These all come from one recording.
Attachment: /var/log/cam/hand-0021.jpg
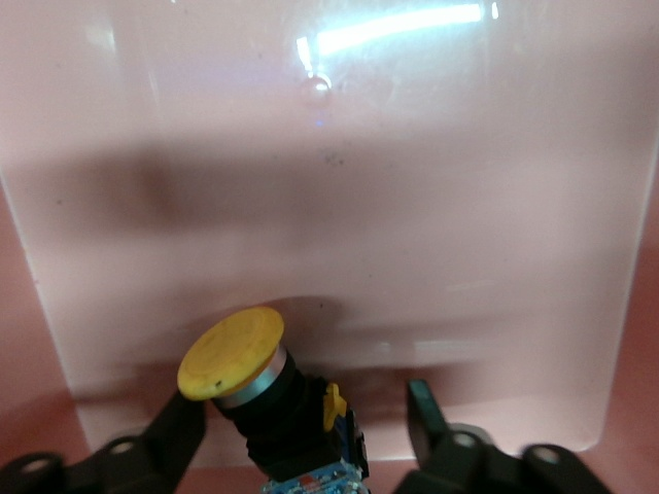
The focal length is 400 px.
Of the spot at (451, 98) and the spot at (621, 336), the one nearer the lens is the spot at (451, 98).
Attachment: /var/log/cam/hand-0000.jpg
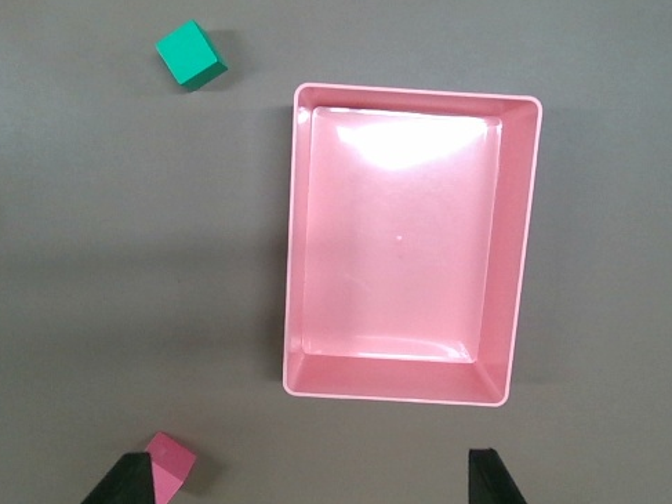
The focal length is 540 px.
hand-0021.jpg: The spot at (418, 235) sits 13.8 cm from the camera.
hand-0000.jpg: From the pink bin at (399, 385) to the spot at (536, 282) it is 21.1 cm.
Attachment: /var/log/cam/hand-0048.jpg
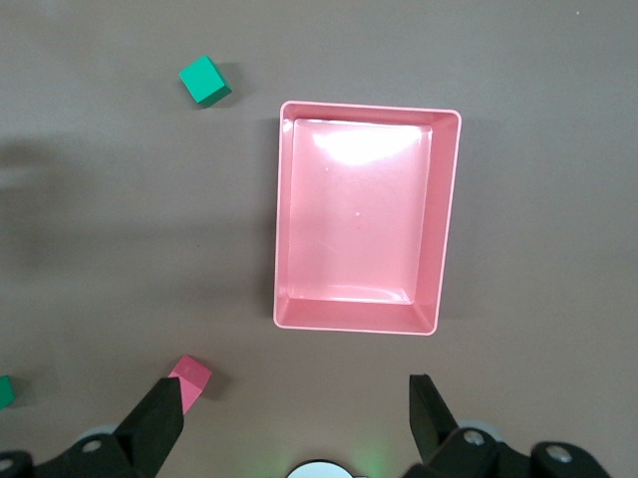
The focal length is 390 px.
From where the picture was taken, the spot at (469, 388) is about 70.1 cm away.
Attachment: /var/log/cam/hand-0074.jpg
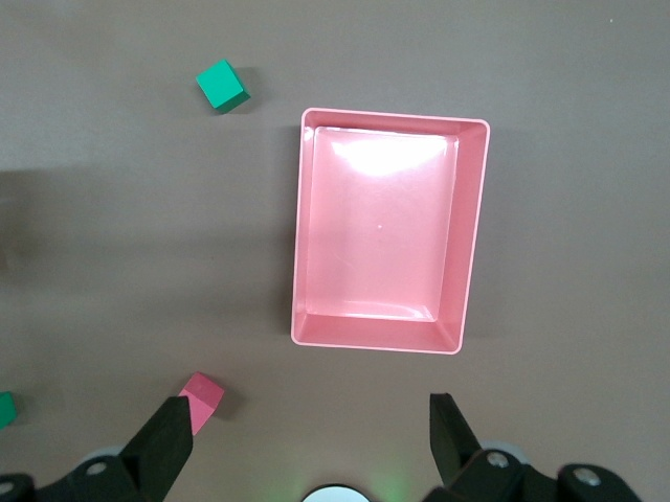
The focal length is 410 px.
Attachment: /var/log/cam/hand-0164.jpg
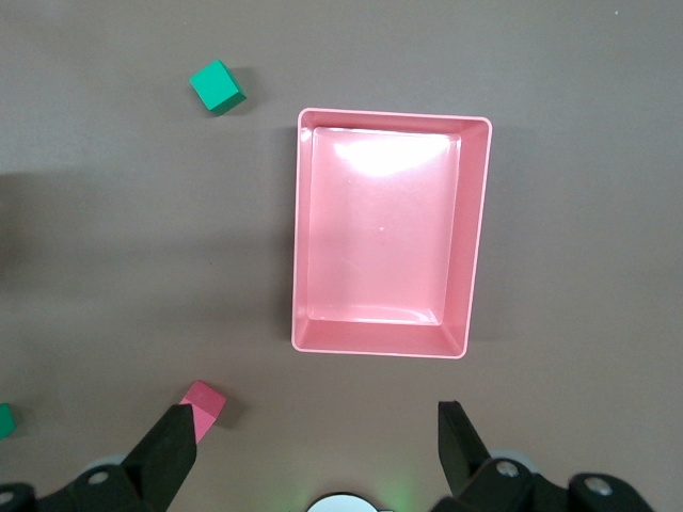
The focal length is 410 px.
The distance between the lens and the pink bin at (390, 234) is 63.5 cm.
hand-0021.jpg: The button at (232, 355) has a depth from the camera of 12.6 cm.
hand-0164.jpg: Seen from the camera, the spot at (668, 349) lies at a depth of 67.0 cm.
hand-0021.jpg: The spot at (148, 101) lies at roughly 12.5 cm from the camera.
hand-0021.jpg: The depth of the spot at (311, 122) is 12.7 cm.
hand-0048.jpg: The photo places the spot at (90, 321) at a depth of 68.3 cm.
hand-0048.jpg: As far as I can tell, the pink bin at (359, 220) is 63.6 cm from the camera.
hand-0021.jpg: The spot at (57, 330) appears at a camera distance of 15.4 cm.
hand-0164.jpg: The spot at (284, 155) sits 61.4 cm from the camera.
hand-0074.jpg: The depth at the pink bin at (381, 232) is 64.0 cm.
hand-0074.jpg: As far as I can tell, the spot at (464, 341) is 67.7 cm from the camera.
